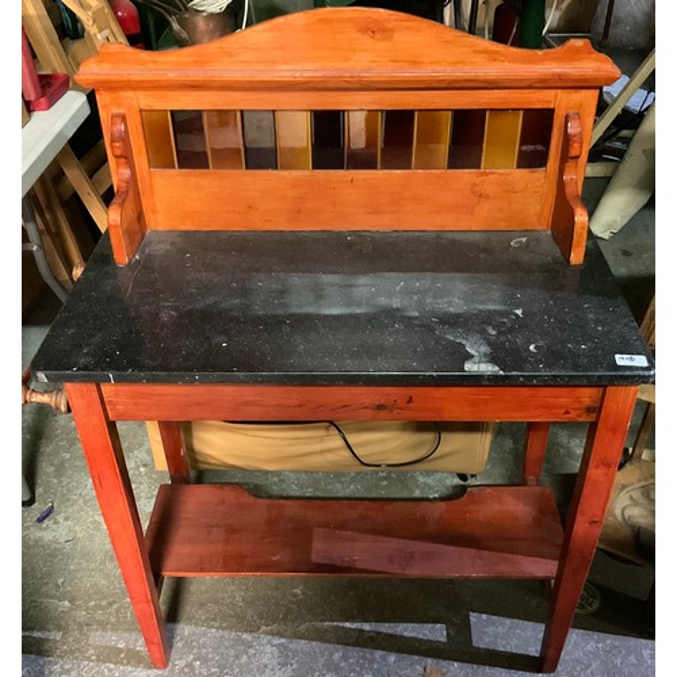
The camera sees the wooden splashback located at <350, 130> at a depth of 187.7 cm.
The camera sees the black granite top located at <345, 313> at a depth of 178.7 cm.
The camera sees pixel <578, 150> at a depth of 183.0 cm.
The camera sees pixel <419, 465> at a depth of 242.8 cm.
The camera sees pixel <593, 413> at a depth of 173.3 cm.
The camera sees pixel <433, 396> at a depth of 172.2 cm.
